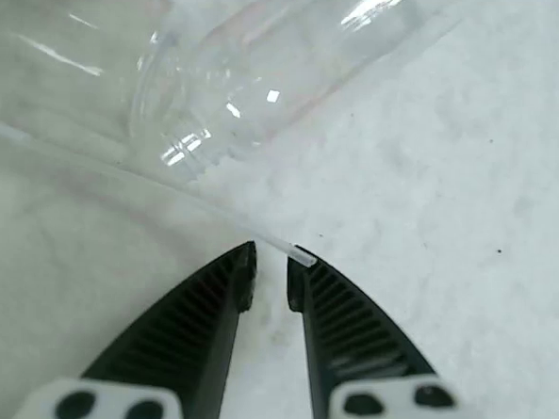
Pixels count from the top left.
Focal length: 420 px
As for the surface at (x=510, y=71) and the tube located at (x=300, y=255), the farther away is the surface at (x=510, y=71).
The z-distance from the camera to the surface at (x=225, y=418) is 14.4 cm.
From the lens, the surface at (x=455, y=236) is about 15.8 cm away.
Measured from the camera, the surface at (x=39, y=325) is 14.2 cm away.
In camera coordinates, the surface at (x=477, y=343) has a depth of 15.4 cm.
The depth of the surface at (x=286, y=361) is 14.8 cm.
